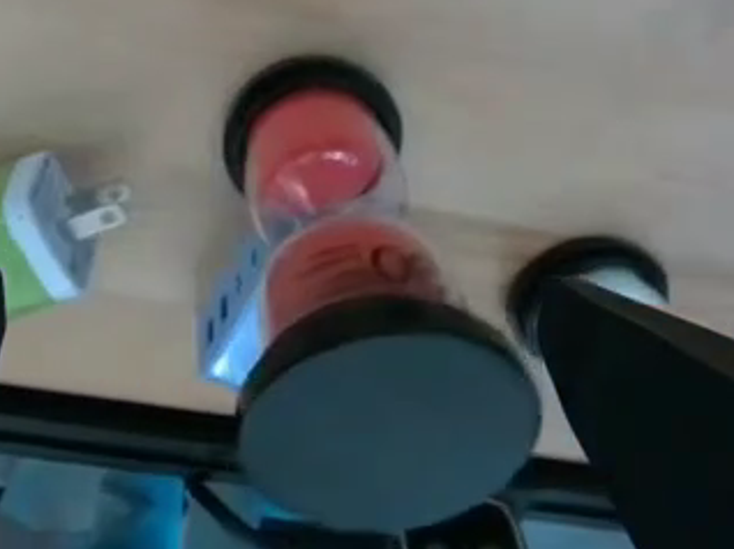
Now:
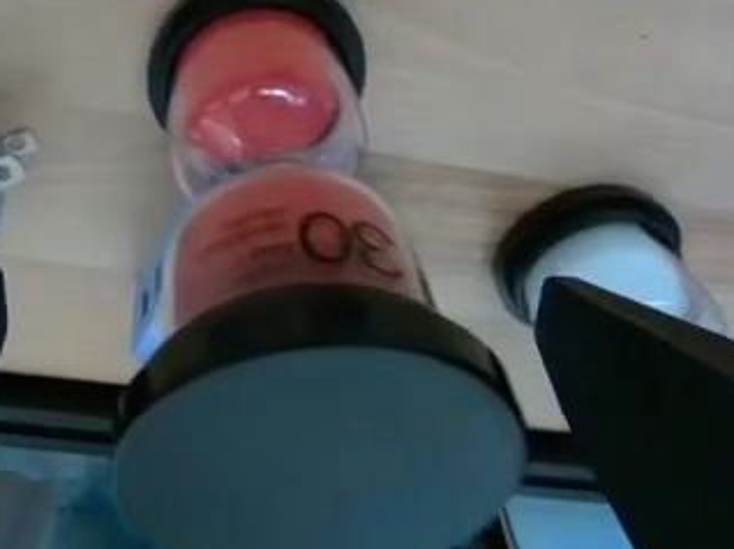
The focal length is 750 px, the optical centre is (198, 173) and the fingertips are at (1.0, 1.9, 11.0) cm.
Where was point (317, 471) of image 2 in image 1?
[382, 439]
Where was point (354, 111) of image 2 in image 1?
[396, 172]
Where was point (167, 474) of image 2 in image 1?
[271, 439]
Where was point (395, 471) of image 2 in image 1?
[442, 440]
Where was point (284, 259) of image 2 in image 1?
[360, 278]
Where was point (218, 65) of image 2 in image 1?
[287, 133]
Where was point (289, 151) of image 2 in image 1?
[344, 202]
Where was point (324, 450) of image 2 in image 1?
[388, 422]
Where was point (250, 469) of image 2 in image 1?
[332, 436]
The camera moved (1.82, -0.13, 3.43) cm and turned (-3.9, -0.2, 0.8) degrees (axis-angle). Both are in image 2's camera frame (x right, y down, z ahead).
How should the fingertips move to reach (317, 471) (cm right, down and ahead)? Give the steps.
In image 1: (382, 439)
Lens distortion: small
Corrected for the turn = (382, 439) rotated by (3.9, 0.2, -0.8) degrees = (384, 380)
Parallax in y = 380 − 471 = -91 px
Pixels from centre = 380 − 173 = 207 px
Depth = (focal length × move down − pixels from centre × move ahead) ÷ parallax = (750 × (-0.13) − 207 × 3.43) ÷ (-91) = (-97.5 − 710.01) ÷ (-91) = -807.51 ÷ (-91) = 8.9 cm
Right of the camera = (x − centre x) × depth ÷ focal length = (317 − 198) × 8.9 ÷ 750 = 1.4 cm
Down from the camera = (y − centre y) × depth ÷ focal length = (471 − 173) × 8.9 ÷ 750 = 3.5 cm
From the fingertips = (right, down, depth) − fingertips = (1.4, 3.5, 8.9) − (1.0, 1.9, 11.0) = (0.4, 1.6, -2.1) cm
If I closed now, would that point be between the fingertips? maybe
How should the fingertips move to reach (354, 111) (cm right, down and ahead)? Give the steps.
In image 1: (396, 172)
Lens distortion: small
Corrected for the turn = (396, 172) rotated by (3.9, 0.2, -0.8) degrees = (399, 118)
Parallax in x = 399 − 354 = 45 px
Pixels from centre = 399 − 198 = 201 px
Depth = (focal length × move right − pixels from centre × move ahead) ÷ parallax = (750 × 1.82 − 201 × 3.43) ÷ 45 = (1365 − 689.43) ÷ 45 = 675.57 ÷ 45 = 15.0 cm
Right of the camera = (x − centre x) × depth ÷ focal length = (354 − 198) × 15.0 ÷ 750 = 3.1 cm
Down from the camera = (y − centre y) × depth ÷ focal length = (111 − 173) × 15.0 ÷ 750 = -1.2 cm
From the fingertips = (right, down, depth) − fingertips = (3.1, -1.2, 15.0) − (1.0, 1.9, 11.0) = (2.1, -3.1, 4.0) cm
If I closed now, would that point be between the fingertips? no
